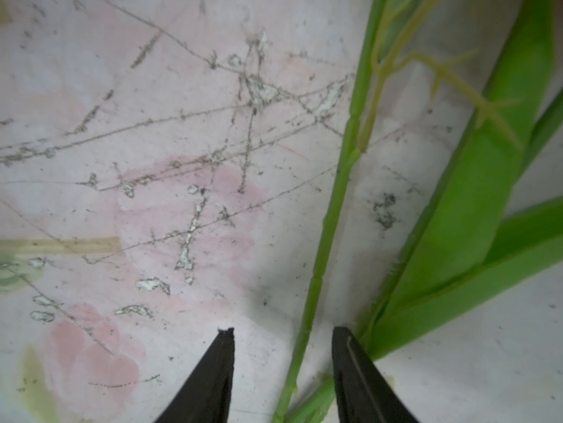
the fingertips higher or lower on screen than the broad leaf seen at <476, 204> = Lower
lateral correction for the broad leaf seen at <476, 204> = Right
